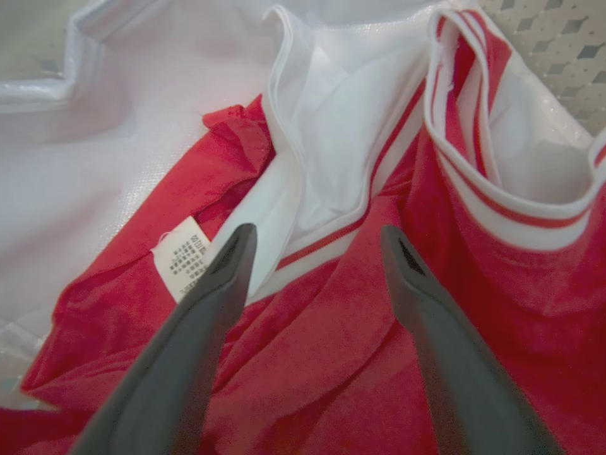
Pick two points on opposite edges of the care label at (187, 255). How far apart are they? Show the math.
Physical size ≈ 2.6 cm
Endpoints: (160, 275), (209, 240)
Size in the image = sqrt((209 - 160)^2 + (275 - 240)^2) = 60 px
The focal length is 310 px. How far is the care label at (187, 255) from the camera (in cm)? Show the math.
Depth = focal length * physical size / size in the image = 310 * 2.6 / 60 = 13.4 cm
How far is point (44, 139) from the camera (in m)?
0.104
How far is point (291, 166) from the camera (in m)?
0.133
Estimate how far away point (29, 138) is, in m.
0.100
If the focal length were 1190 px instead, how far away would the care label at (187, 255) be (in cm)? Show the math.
Depth = focal length * physical size / size in the image = 1190 * 2.6 / 60 = 51.6 cm
